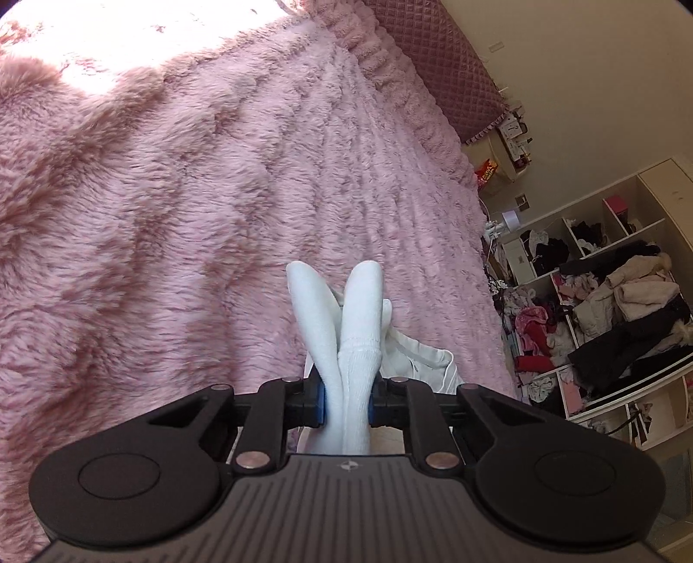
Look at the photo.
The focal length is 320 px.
Input: Tell me the distance between the camera and the surface at x=508, y=169. Roughly is fine.
Output: 1.8 m
Input: the depth at the surface at x=516, y=249? Roughly is fine.
Output: 2.5 m
Input: What's the z-distance of the surface at x=226, y=270 from the camera? Roughly is fine.
Output: 0.2 m
Input: More than 0.58 m between the camera and the surface at x=428, y=103?
Output: yes
Input: Is the surface at x=152, y=162 more distant from the camera than 0.3 m?
Output: no
Input: Of the surface at x=564, y=218 and the surface at x=191, y=64, which lies nearer to the camera?
Output: the surface at x=191, y=64
